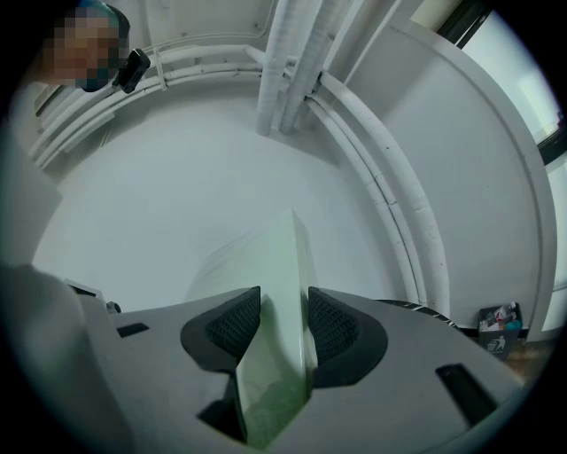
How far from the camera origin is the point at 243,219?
2.312 ft

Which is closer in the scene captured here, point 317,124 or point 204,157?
point 204,157

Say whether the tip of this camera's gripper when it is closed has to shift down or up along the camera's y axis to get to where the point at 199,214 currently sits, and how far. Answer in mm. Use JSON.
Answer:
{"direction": "up", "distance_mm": 114}

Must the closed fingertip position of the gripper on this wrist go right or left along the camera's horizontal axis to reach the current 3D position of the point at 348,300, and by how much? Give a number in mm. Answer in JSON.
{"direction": "right", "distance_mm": 51}

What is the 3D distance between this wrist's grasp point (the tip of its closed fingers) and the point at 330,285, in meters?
0.73

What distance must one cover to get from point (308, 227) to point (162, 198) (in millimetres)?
877

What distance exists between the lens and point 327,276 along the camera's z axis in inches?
28.66

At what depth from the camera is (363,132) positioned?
557 millimetres

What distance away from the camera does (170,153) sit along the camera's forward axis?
26.47 inches

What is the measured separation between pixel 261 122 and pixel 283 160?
0.32 metres

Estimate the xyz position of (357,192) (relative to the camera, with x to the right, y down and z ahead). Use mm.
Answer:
(546, -241, 904)

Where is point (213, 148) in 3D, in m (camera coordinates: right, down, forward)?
(-0.471, -0.512, 0.760)

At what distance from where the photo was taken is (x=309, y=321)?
0.10 meters

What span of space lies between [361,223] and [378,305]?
962mm

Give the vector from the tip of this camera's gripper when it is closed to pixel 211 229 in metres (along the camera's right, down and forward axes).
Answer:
(-0.373, -0.033, 0.545)

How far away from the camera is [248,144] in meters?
0.83

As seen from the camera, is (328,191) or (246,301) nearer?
(246,301)

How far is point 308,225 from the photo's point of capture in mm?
784

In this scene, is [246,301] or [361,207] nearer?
[246,301]

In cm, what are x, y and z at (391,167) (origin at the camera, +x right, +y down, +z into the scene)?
(47.2, -25.6, 46.7)

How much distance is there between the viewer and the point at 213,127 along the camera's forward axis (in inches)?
31.48

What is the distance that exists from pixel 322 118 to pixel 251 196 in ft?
2.17

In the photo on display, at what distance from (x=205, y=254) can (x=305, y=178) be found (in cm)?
75.6

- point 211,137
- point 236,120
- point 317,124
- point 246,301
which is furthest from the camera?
point 317,124

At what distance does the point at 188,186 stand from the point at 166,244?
0.34 metres

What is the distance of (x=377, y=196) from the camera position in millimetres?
585

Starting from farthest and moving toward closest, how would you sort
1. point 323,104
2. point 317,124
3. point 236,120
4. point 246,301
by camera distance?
1. point 317,124
2. point 236,120
3. point 323,104
4. point 246,301
